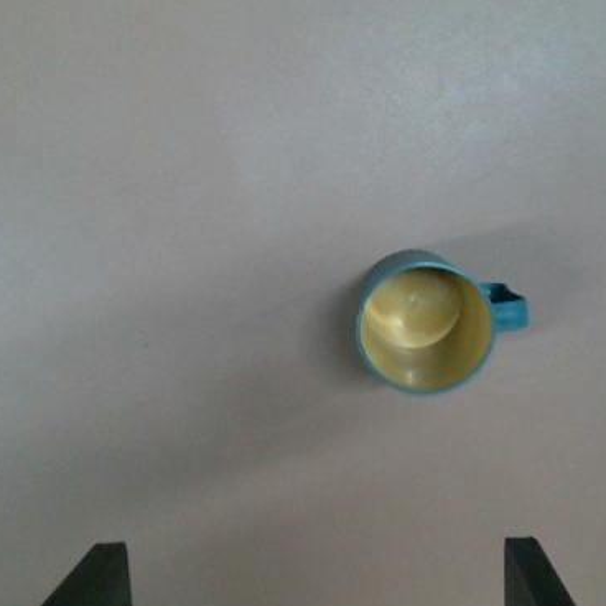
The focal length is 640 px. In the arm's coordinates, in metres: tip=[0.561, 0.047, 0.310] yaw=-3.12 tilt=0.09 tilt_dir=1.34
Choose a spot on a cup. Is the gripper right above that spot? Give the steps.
Cup: at (430, 321)
Where the gripper would land: (353, 311)
Gap right in the picture ≈ 0.058 m
Gap up in the picture ≈ -0.008 m
Picture right, in the arm's axes = (cos(yaw), sin(yaw)) = (cos(-3.12), sin(-3.12)) = (-1.000, -0.022)
Picture up, in the arm's axes = (-sin(yaw), cos(yaw)) = (0.022, -1.000)
Move = gap right · picture right + gap up · picture up = 0.058 · (-1.000, -0.022) + (-0.008) · (0.022, -1.000) = (-0.058, 0.007) m
Goal = tip + move = (0.561, 0.047) + (-0.058, 0.007) = (0.503, 0.054) m
Length of the move = √((-0.058)² + 0.007²) = 0.058 m
Lined up (within 0.02 m)? 0.058 ≥ 0.02, so no
